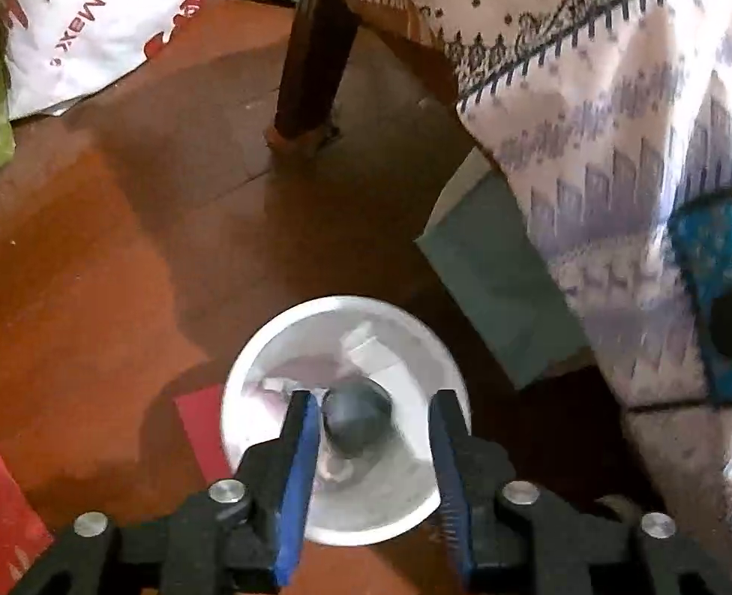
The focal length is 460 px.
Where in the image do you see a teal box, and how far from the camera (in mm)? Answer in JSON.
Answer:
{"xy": [496, 294], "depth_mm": 538}

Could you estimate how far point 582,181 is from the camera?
0.212 metres

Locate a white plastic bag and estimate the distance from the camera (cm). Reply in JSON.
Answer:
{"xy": [98, 9], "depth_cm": 43.7}

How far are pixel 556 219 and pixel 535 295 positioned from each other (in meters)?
0.286

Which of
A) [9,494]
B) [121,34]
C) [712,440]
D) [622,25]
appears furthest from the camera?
[121,34]

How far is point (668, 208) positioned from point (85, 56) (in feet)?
2.195

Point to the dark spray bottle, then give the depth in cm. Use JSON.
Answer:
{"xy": [357, 418], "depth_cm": 45.9}

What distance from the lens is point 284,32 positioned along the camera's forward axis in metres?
0.658

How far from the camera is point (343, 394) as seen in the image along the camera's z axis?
18.35 inches

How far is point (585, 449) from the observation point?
57.4 centimetres

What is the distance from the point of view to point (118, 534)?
2.60 inches

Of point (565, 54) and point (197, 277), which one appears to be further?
point (197, 277)

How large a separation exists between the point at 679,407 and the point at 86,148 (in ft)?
2.270

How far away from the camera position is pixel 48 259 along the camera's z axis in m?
0.464

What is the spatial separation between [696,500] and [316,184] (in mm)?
543

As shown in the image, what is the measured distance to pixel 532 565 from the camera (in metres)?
0.058

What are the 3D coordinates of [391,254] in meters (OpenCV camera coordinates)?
(0.033, -0.055, 0.589)

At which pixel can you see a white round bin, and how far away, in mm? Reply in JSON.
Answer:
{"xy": [346, 305], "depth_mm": 342}

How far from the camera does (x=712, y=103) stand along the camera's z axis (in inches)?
6.38

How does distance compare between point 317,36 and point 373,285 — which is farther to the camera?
point 373,285

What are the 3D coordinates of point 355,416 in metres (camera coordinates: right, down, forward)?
(-0.011, 0.122, 0.459)
